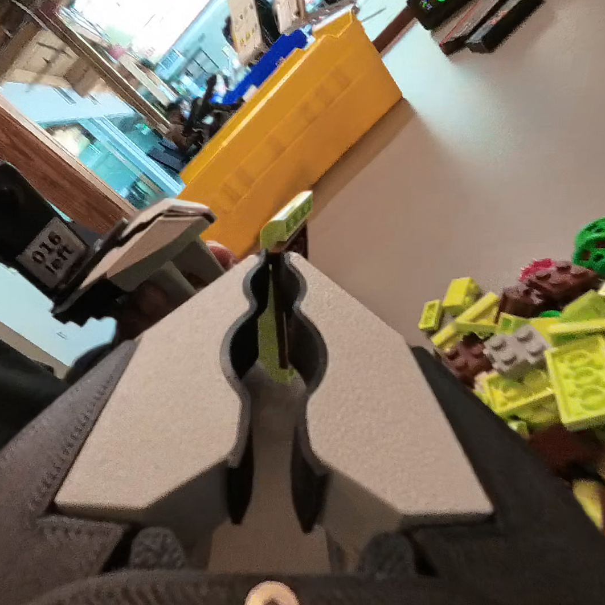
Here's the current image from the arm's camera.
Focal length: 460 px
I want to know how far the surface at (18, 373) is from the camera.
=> 30.9 cm.
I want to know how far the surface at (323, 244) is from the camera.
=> 38.3 cm.
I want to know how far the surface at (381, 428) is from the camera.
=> 7.7 cm.
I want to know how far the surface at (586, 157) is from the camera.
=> 22.4 cm.
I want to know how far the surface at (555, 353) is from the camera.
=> 14.6 cm.
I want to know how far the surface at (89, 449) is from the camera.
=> 7.1 cm.
